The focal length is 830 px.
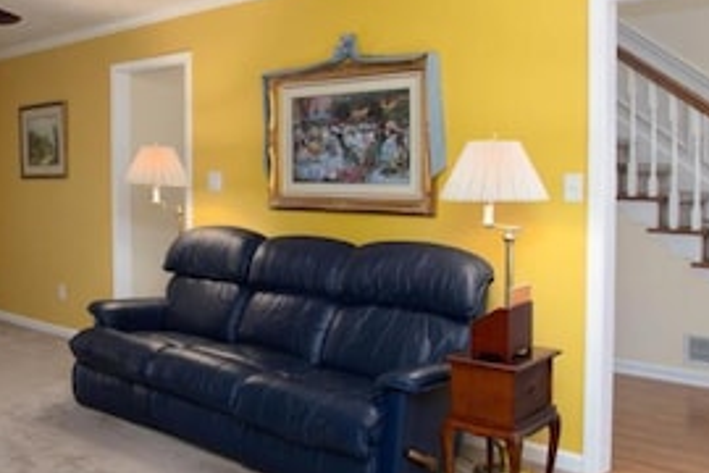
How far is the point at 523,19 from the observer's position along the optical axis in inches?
157

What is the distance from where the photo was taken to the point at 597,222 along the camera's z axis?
3.90 meters

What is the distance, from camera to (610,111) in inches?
152

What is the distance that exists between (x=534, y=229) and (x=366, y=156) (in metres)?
0.95

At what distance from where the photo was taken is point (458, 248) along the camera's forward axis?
4138 mm

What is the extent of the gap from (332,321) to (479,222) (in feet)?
2.81

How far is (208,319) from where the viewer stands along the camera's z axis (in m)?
4.59

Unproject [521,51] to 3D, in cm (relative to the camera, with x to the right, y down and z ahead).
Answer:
(73, -86, 402)

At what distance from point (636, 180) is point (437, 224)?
2273 millimetres

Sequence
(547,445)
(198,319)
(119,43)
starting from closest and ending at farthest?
(547,445) → (198,319) → (119,43)

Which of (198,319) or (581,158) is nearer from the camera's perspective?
(581,158)

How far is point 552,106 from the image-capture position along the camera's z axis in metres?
3.96

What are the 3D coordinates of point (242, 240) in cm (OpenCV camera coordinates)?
(-65, 2, 470)

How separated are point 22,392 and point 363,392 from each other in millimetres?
2463

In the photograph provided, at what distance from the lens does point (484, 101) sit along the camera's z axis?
13.7ft

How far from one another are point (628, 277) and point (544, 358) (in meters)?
2.67

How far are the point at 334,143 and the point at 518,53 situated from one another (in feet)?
3.57

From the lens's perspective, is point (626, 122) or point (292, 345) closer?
point (292, 345)

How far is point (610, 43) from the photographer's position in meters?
3.83

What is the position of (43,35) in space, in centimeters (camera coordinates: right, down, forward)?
(-247, -161, 623)

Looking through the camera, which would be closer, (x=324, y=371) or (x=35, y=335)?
(x=324, y=371)

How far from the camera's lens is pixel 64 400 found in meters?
4.70

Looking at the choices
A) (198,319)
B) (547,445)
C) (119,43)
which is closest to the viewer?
(547,445)
